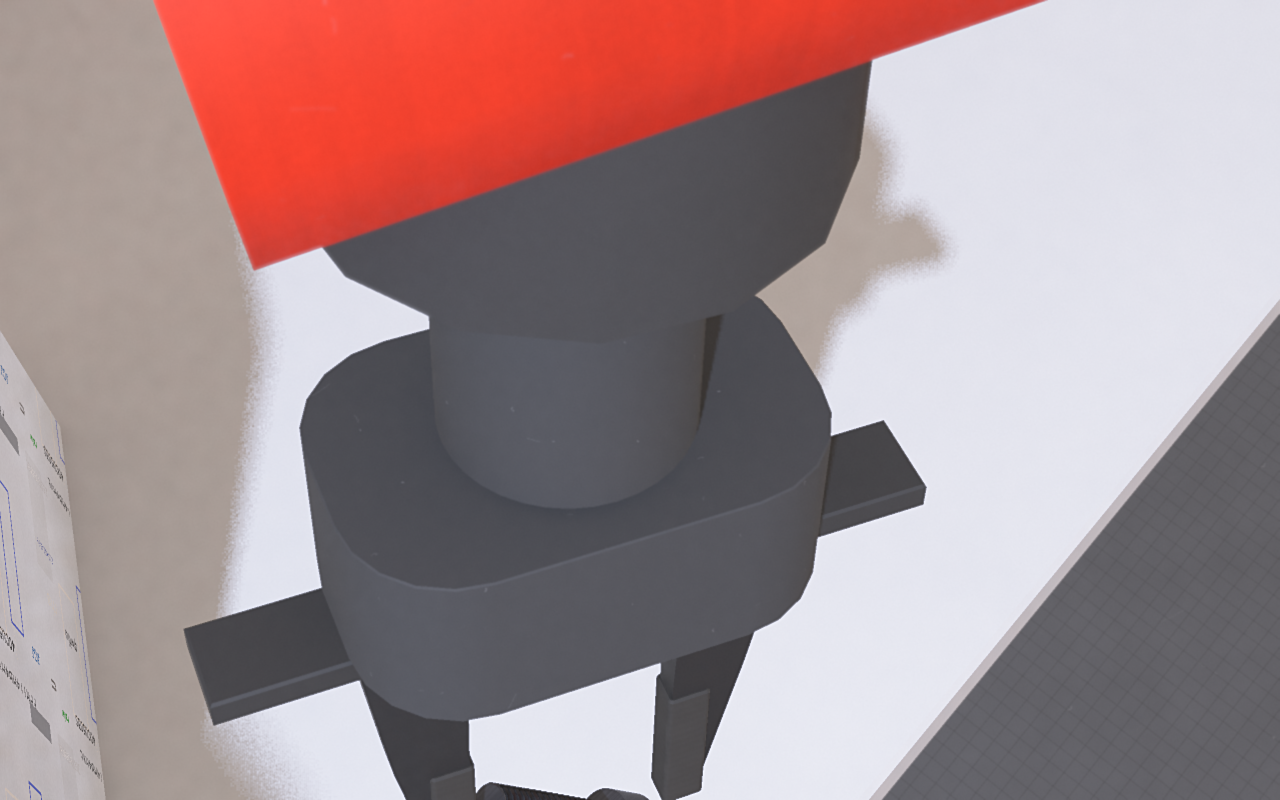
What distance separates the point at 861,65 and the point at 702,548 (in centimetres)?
9.2

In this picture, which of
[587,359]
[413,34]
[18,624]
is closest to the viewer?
[413,34]

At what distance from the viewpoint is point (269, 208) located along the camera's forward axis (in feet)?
0.780

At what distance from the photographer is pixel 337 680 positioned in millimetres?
370

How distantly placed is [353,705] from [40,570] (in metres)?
0.091

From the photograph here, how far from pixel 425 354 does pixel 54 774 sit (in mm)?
217

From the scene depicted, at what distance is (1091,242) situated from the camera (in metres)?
0.651

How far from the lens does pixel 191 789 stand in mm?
587

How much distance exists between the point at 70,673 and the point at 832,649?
0.660 feet

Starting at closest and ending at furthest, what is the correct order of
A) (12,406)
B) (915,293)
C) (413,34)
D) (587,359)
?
(413,34) → (587,359) → (12,406) → (915,293)

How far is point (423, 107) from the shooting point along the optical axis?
0.232 meters

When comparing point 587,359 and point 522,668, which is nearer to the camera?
point 587,359

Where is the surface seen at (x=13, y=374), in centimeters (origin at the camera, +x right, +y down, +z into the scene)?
(-16.4, -0.7, 58.1)

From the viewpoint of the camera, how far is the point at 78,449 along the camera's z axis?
0.629 metres

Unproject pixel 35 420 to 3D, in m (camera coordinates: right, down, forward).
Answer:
(-0.163, 0.006, 0.598)

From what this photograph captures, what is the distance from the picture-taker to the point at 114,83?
2.234 feet

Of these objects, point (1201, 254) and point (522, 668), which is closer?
point (522, 668)

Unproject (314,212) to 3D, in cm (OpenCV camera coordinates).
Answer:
(-3.6, -2.1, 24.4)

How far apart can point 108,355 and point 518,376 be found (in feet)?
1.142

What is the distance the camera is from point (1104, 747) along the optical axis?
58.07 inches

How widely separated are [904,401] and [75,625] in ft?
0.777

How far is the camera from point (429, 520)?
0.344 metres
